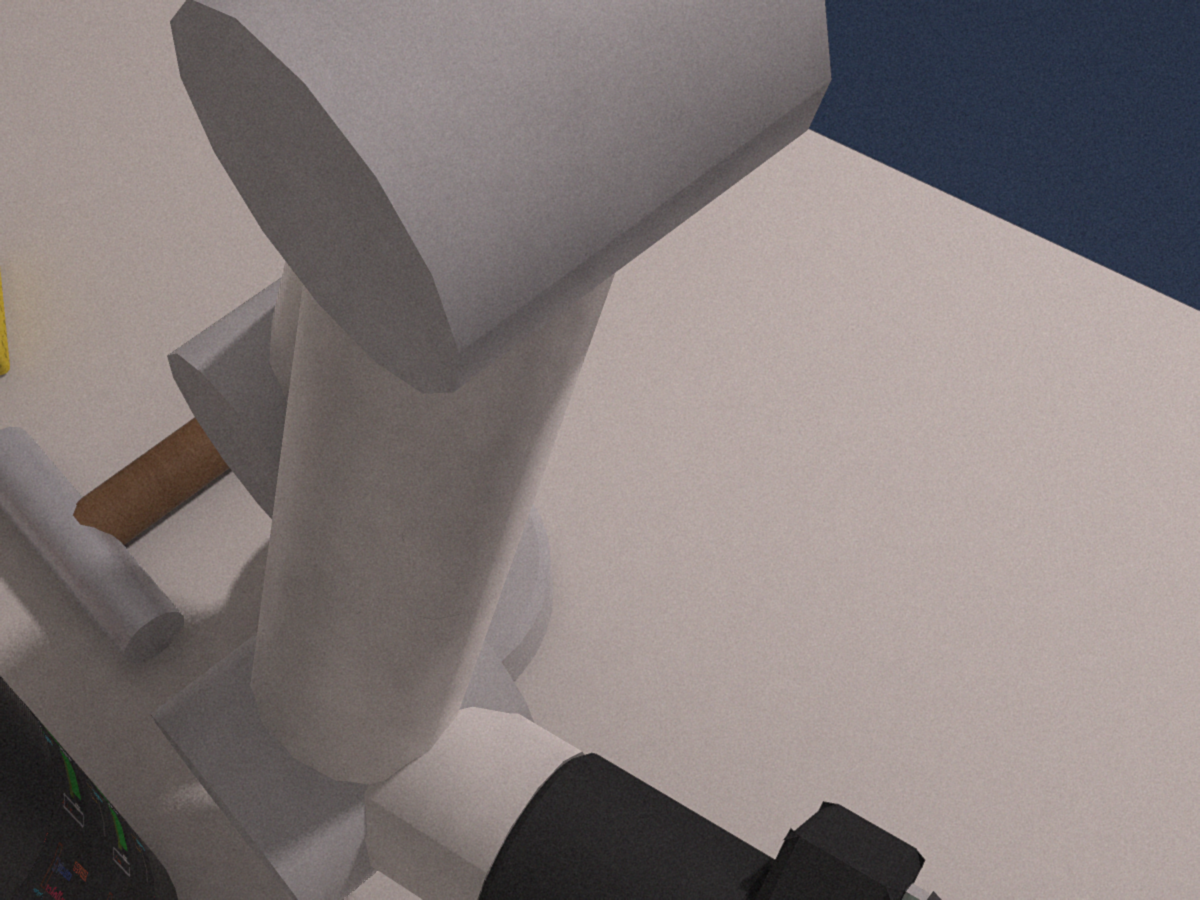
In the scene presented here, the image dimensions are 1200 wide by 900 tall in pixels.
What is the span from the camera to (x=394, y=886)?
0.62 metres

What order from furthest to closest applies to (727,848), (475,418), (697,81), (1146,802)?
(1146,802), (727,848), (475,418), (697,81)

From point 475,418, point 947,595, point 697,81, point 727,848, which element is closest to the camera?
point 697,81

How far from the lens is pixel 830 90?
1.85 meters

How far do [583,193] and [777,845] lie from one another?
39.6 cm

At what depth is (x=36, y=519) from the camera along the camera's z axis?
0.67 meters

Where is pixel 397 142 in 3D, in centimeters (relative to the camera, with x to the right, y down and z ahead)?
(-3.1, -4.7, 26.2)

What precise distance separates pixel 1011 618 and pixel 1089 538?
4.9cm

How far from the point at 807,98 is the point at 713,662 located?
38.0 cm

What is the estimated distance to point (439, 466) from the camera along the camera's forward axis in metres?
0.36

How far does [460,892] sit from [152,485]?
0.26 meters

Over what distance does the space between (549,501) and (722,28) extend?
1.379ft

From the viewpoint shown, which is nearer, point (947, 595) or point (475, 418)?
point (475, 418)

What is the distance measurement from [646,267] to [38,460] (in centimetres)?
26.7

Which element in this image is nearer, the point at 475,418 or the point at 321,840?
the point at 475,418

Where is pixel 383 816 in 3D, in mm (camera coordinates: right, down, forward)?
(-62, 105, 492)

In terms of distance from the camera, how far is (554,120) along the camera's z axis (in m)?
0.27

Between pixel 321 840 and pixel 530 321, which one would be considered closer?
pixel 530 321

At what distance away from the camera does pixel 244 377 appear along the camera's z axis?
0.48m

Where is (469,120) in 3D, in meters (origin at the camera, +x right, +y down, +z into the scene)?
(-0.020, -0.051, 0.267)

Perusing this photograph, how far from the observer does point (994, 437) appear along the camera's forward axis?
0.71m

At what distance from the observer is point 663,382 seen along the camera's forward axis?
0.72 meters

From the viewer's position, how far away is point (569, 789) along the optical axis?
0.48 metres
